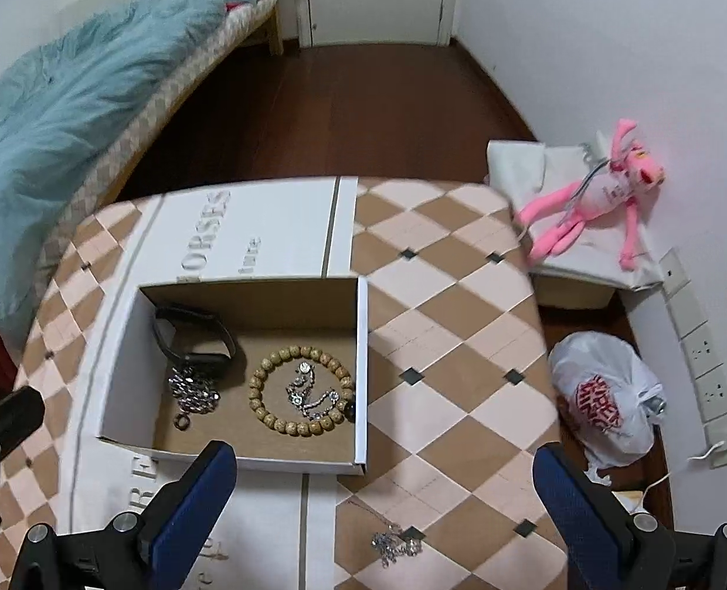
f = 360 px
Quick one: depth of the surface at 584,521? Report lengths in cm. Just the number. 6.2
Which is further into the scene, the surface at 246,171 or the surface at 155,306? surface at 246,171
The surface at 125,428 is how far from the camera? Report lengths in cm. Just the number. 20.7
